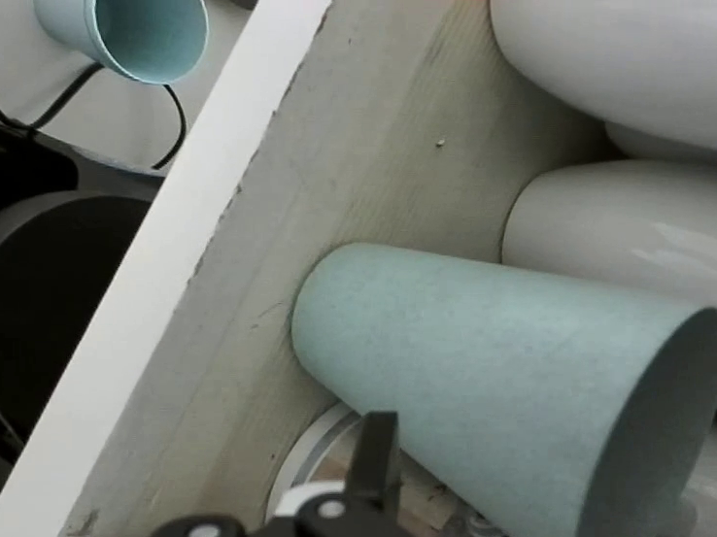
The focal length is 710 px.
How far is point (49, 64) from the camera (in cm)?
61.2
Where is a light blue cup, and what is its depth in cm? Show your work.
Position in the image: (141, 36)
Edges: (60, 41), (206, 41)
Span in the image = 206 − 60 = 146 px
True span ≈ 11.9 cm
Distance from the camera = focal length × true span / span in the image = 710 × 11.9 / 146 = 57.9 cm
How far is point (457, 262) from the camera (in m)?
0.24
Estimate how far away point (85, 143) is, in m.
0.65
